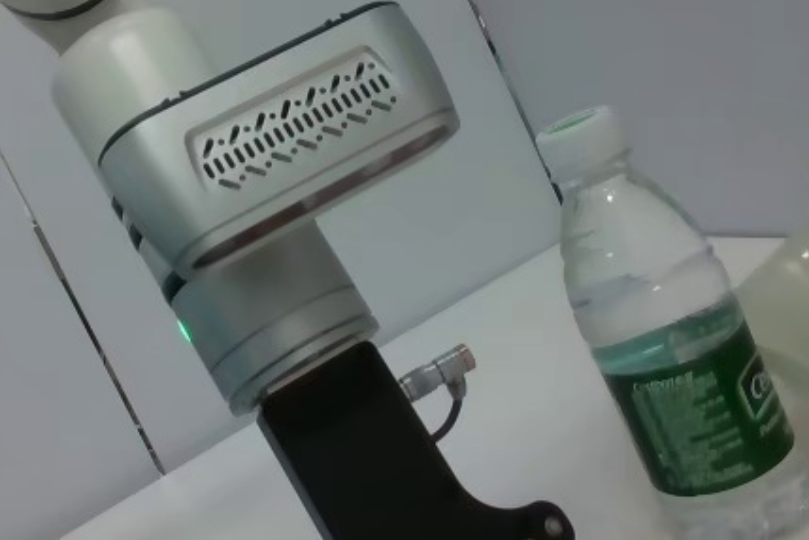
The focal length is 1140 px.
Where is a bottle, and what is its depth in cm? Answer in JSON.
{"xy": [664, 376], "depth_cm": 43.2}
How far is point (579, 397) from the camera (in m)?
0.655
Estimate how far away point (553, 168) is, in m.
0.445
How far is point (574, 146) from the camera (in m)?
0.435
